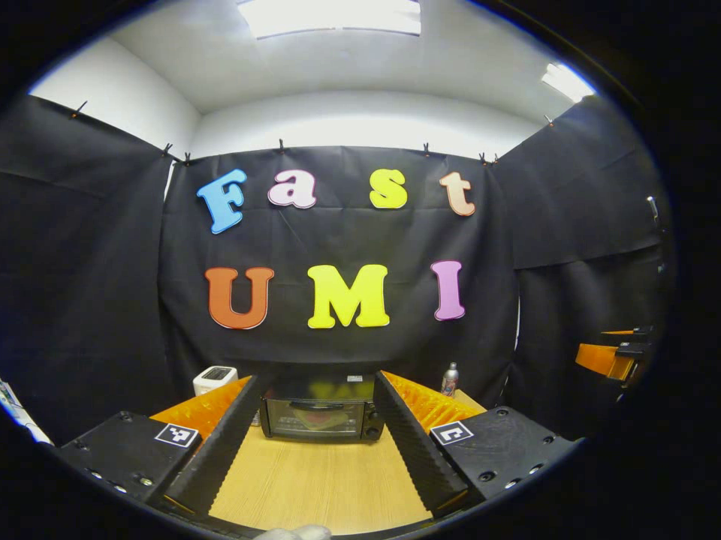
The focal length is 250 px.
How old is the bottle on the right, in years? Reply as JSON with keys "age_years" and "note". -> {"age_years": null, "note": "can't tell the bottle's age from a photo"}
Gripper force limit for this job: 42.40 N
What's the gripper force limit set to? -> 42.40 N
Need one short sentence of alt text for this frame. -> Fisheye view past two gripper fingers toward a table and a black curtain with colorful letters spelling "Fast UMI".
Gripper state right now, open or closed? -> Open
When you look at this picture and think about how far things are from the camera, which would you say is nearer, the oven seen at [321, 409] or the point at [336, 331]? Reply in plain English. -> Of the oven seen at [321, 409] and the point at [336, 331], the lower depth value goes to the oven seen at [321, 409].
